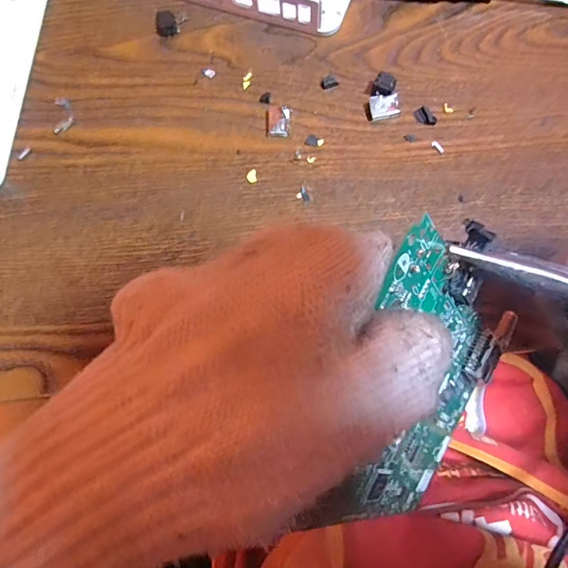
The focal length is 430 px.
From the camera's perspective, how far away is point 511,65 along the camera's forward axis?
0.295 m

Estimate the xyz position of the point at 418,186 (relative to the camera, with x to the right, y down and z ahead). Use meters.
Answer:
(0.087, -0.063, 0.277)

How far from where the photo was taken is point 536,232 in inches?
10.59

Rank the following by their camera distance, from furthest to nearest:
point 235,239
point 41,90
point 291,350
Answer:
point 41,90 → point 235,239 → point 291,350

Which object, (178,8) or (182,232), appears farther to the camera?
(178,8)

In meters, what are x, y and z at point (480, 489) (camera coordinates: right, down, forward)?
(0.149, 0.157, 0.324)

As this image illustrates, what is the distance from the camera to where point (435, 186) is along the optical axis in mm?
277

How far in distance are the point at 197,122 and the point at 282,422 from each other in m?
0.256

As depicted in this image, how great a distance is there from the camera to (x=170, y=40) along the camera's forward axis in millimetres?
309

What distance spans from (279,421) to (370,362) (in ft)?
0.083

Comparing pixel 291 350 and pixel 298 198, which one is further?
pixel 298 198

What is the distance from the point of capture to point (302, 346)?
0.093m

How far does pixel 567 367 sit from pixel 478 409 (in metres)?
0.236

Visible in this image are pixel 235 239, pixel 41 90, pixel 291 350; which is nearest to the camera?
pixel 291 350

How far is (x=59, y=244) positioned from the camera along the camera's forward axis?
27.8cm

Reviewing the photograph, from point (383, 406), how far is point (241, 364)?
0.034 m

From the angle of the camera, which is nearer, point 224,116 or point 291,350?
point 291,350

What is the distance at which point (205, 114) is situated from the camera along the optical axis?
0.294 meters

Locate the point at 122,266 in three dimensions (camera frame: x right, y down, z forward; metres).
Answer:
(-0.104, -0.011, 0.273)

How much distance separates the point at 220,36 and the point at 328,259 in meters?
0.271

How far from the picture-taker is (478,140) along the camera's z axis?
28.4cm

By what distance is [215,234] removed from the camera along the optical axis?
27.6 cm

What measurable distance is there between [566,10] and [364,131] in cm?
16.9
